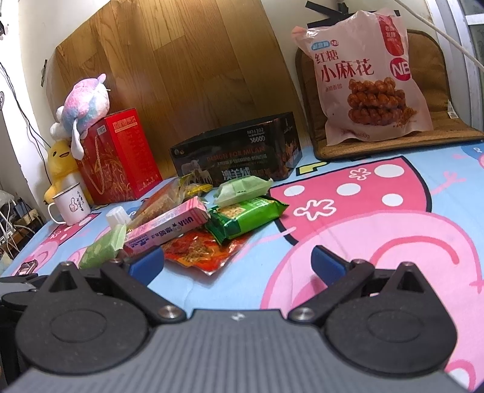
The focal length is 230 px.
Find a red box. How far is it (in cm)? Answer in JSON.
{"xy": [118, 168], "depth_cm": 44.3}
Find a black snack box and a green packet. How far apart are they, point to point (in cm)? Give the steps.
Black snack box: at (263, 147), depth ~ 30.5 cm
Green packet: at (230, 221), depth ~ 20.7 cm
Offset across the image ~ 9.9 cm
Depth offset = 30.5 - 20.7 = 9.8 cm
Distance = sqrt(offset across the image**2 + depth offset**2) = sqrt(9.9**2 + 9.8**2) = 13.9 cm
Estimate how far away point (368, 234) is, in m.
0.159
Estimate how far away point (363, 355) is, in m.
0.035
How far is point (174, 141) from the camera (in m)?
0.524
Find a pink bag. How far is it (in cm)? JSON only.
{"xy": [370, 97], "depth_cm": 29.4}
